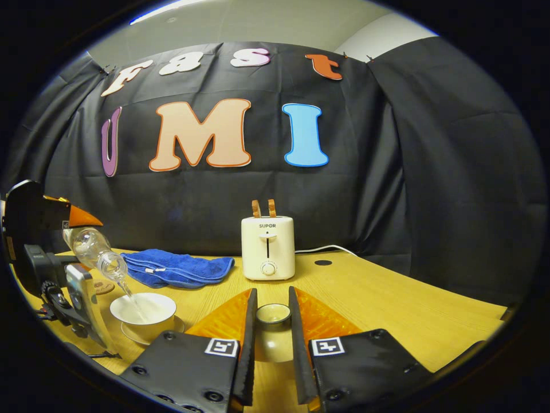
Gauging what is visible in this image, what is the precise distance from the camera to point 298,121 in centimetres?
70.2

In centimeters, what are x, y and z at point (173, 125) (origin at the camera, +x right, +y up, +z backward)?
(-41.0, 37.2, -60.1)

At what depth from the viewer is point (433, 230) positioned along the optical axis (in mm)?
517

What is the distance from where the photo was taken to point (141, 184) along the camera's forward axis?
0.594 meters

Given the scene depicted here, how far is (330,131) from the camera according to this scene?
71.8 cm

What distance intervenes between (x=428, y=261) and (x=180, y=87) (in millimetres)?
1368

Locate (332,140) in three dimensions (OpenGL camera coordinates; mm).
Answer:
(242, 320, -715)

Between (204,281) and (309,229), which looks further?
(309,229)

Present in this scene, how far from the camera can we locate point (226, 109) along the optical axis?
0.648 m

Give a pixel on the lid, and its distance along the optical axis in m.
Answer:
[274, 314], 0.110 m

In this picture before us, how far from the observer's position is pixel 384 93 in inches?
28.20

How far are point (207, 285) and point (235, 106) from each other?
0.742 meters

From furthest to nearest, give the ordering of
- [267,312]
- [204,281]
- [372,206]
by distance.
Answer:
[372,206] → [204,281] → [267,312]

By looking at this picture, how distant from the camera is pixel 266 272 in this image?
43.0cm

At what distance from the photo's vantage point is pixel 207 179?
65.2cm

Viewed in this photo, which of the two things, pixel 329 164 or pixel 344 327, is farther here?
pixel 329 164

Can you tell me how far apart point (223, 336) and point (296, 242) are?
0.657m

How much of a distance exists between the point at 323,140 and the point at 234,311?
0.763m
